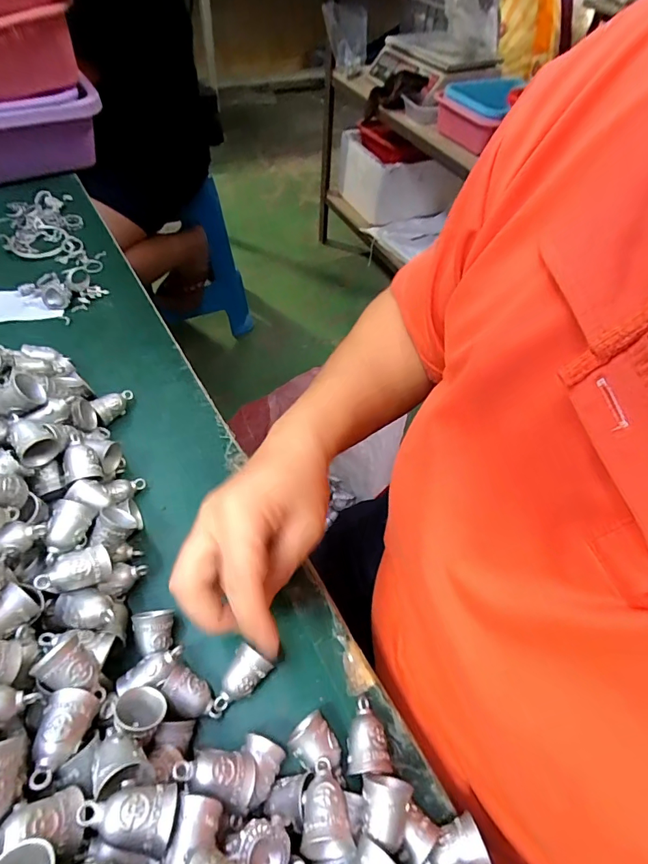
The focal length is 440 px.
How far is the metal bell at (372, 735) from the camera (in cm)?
24.9
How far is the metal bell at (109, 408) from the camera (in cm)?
38.5
